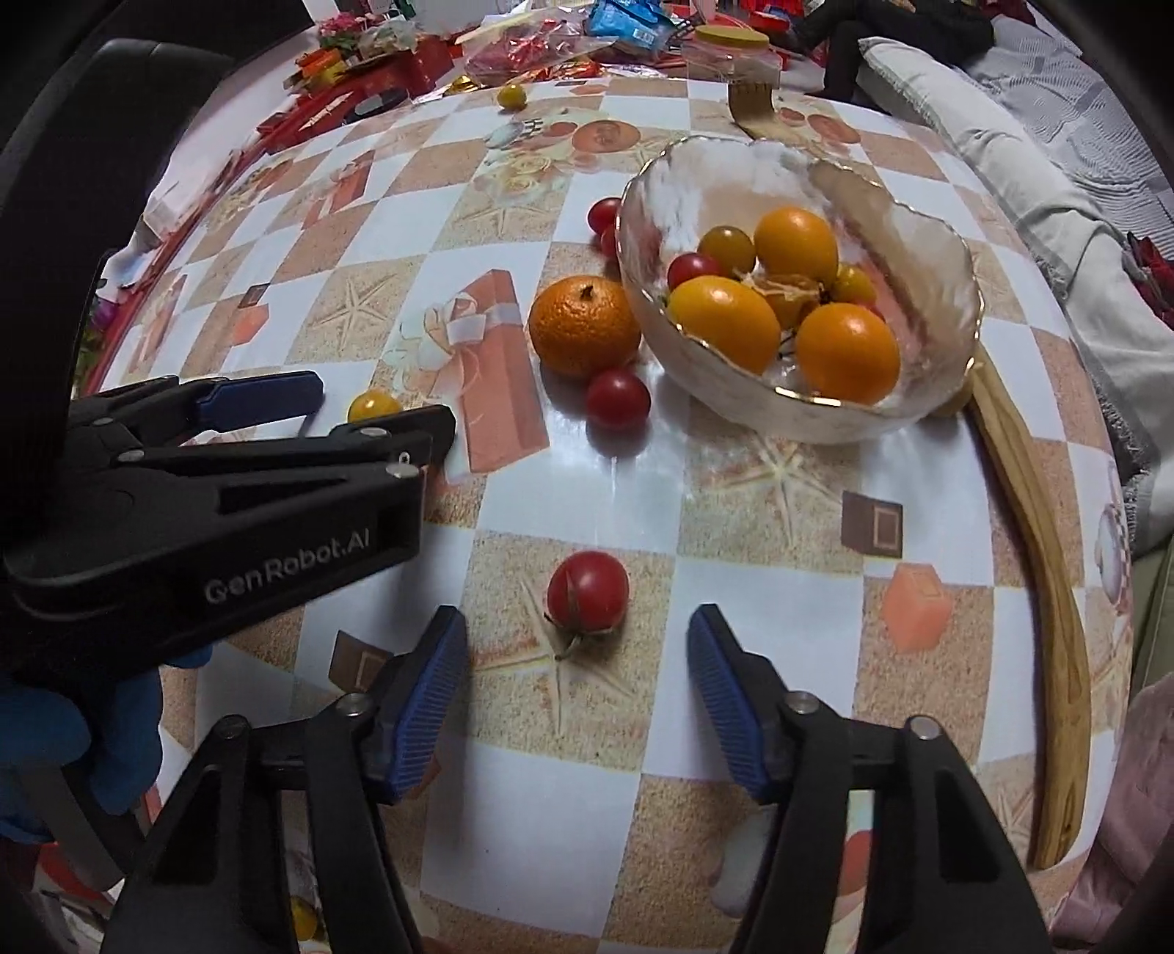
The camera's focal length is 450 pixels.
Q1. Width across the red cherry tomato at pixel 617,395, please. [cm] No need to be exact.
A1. Approx. 2 centimeters.

